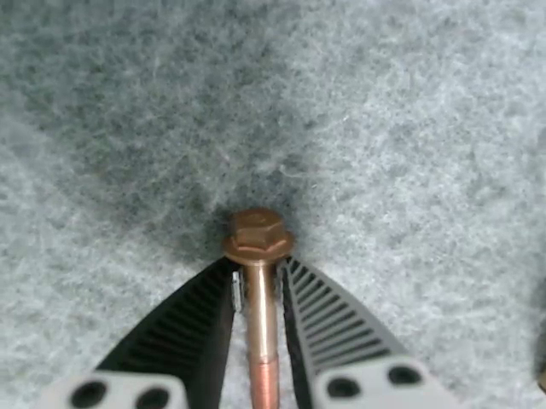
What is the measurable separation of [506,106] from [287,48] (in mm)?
67

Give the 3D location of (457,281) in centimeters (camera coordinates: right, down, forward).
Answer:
(6.1, 2.6, 12.9)

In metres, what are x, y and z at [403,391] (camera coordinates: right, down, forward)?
(0.023, 0.034, 0.070)

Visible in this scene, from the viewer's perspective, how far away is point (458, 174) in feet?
0.388

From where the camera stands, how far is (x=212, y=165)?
0.110 metres

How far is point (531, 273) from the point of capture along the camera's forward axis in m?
0.131

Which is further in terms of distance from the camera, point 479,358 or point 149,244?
point 479,358

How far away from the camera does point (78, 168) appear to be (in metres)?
0.107

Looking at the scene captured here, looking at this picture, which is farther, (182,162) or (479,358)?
(479,358)

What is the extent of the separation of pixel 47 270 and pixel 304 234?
7.7cm

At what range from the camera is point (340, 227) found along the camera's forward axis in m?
0.119

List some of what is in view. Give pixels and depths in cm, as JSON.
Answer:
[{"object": "copper bolt", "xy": [258, 247], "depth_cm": 10.7}]

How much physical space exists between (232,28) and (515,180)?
0.097m

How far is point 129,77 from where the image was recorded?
4.01 inches

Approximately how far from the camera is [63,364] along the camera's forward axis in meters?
0.123

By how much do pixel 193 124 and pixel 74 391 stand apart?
6.8 cm

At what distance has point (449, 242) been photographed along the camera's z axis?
4.90 inches
